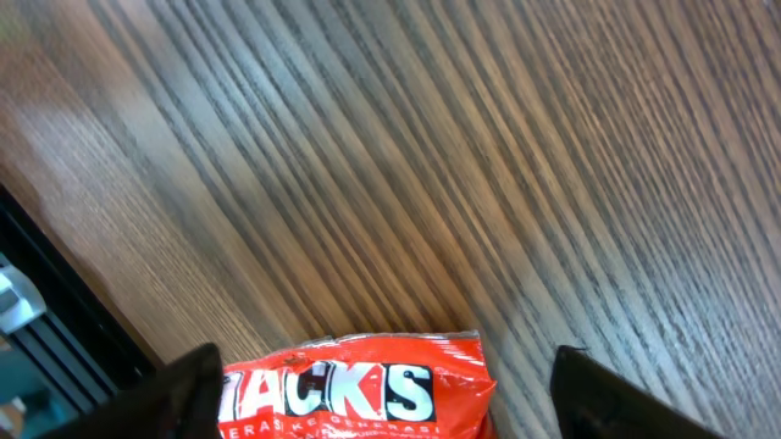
How far are you from the snack bag at 366,383? Measure from the fingertips. Give it in m. Format: JSON
Answer:
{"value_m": 0.029}
